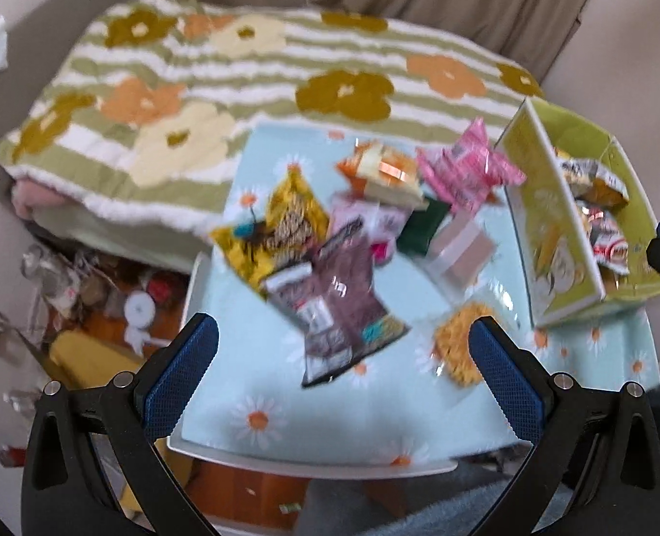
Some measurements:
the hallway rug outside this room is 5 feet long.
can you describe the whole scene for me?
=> a small table with a light blue daisy-print cover holds a pile of colorful wrapped snacks, with an open green box on the right holding a few more. behind it is a bed with a striped, flowered blanket, and some clutter sits on the floor to the left. two dark gripper fingers with blue pads reach in from the bottom.
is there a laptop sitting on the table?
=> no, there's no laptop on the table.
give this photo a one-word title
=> snacks
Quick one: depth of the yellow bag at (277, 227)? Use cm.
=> Roughly 28.5cm.
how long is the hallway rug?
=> the hallway rug is 5 feet long.
